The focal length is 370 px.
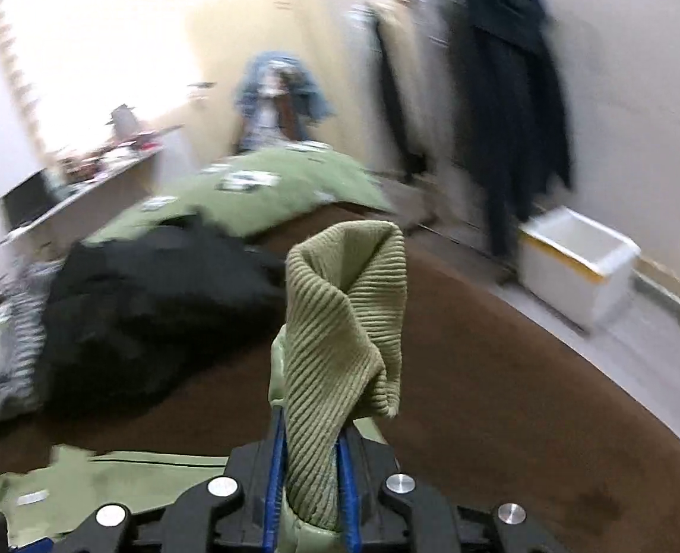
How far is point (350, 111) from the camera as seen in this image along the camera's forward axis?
2.351 meters

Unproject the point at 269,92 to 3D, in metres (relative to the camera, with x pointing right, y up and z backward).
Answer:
(-0.336, 0.953, -1.689)

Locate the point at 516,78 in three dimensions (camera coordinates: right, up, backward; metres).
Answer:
(0.488, 0.551, -0.810)

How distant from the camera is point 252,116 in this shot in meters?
1.804

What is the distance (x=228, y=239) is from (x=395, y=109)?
81.1cm

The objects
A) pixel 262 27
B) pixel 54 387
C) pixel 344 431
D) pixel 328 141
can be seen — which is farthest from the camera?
pixel 328 141

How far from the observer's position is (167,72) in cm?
175.4

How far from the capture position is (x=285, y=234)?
30.98 inches

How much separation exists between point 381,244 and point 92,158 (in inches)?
84.68

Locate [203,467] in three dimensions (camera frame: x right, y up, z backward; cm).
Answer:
(-15.2, -21.2, -35.1)

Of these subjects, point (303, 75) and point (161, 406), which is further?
point (303, 75)

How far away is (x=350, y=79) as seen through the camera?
2257 millimetres

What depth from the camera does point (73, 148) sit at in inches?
64.87

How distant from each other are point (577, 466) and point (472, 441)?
110 mm

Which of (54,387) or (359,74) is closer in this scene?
(54,387)

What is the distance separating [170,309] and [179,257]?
0.082 meters

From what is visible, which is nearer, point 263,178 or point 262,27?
point 263,178

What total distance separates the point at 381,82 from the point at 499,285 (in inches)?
31.60

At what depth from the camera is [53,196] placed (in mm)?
1636

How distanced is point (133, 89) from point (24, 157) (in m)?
0.792

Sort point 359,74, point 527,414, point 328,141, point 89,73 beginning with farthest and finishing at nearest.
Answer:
point 328,141, point 89,73, point 359,74, point 527,414

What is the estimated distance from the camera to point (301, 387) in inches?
3.98

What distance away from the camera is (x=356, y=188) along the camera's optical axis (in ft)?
2.898
